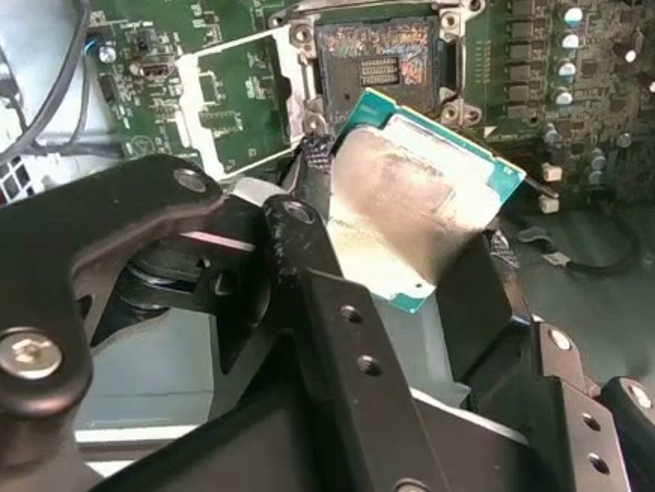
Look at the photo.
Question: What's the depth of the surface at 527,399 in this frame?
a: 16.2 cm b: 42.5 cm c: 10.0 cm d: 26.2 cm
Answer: c

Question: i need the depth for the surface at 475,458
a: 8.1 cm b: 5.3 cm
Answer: a

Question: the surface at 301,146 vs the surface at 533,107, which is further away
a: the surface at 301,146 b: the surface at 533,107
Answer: b

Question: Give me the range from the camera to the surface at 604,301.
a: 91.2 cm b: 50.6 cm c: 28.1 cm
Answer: c

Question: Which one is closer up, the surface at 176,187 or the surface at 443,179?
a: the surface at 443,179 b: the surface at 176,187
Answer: b

